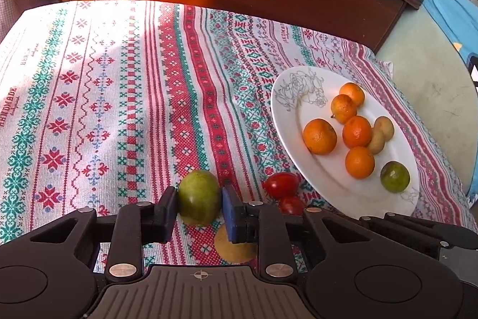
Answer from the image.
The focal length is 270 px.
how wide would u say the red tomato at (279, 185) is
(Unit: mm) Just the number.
18

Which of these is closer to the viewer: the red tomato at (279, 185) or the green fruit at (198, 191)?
green fruit

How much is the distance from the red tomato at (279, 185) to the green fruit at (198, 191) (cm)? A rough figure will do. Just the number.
7

